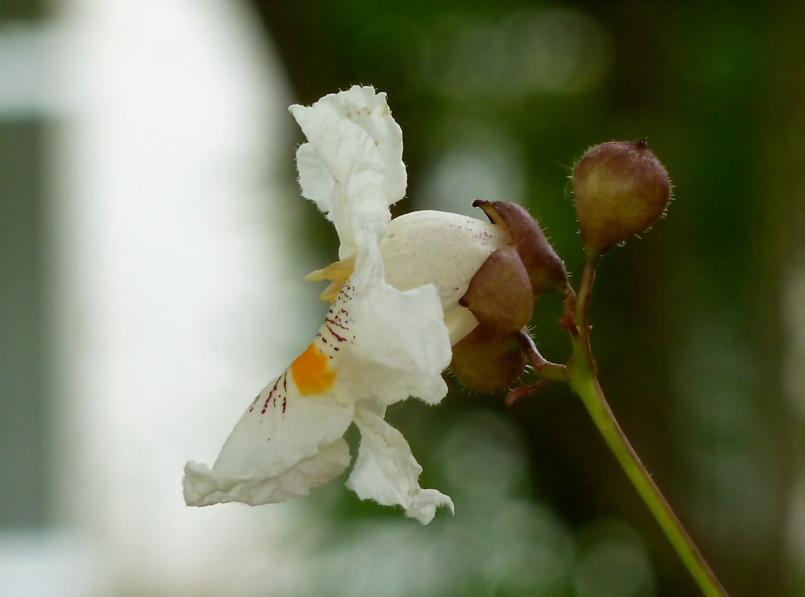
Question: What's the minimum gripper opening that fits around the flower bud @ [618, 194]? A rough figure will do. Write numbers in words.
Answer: one centimetre

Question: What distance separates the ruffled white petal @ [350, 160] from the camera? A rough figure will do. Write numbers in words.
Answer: twelve centimetres

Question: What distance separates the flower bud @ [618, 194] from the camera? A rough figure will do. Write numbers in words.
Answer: twelve centimetres

